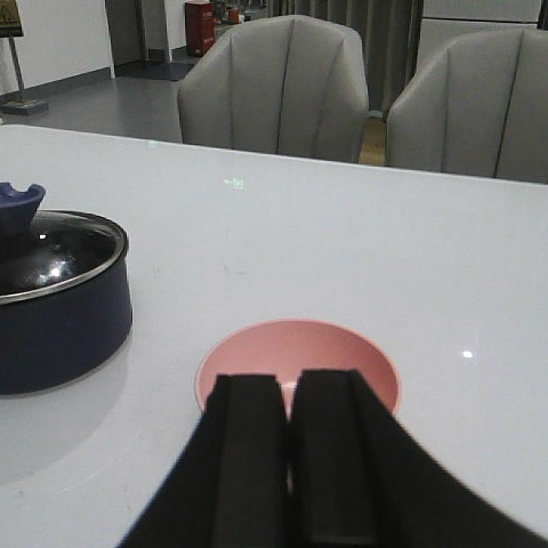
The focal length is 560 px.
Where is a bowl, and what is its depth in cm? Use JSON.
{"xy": [280, 348], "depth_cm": 43.0}
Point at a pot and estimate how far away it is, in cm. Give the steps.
Position in the image: (23, 305)
Opposite edges: (22, 192), (22, 392)
Span in pixels = 392 − 192 = 200 px
Real span ≈ 15.6 cm
Distance from the camera = focal length × real span ÷ span in pixels = 560 × 15.6 ÷ 200 = 43.7 cm
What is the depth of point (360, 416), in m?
0.096
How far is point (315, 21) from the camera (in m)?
1.371
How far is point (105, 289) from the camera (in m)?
0.444
